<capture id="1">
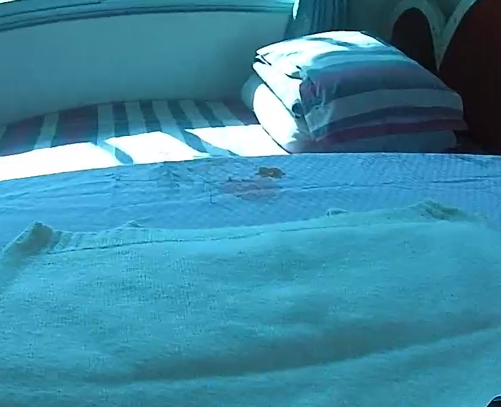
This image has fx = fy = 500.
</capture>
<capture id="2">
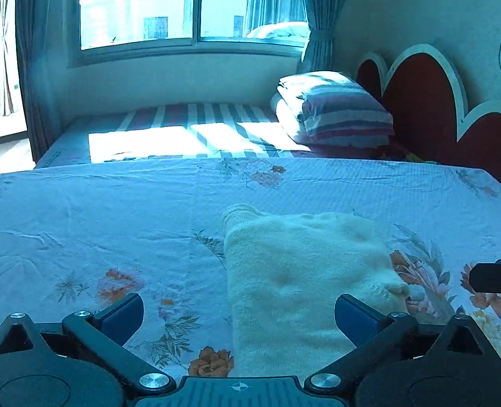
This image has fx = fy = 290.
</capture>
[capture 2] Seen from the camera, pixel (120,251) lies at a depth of 0.4 meters.
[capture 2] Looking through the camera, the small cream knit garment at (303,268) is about 0.3 meters away.
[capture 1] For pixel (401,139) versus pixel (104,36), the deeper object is pixel (104,36).
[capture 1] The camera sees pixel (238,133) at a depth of 1.6 meters.
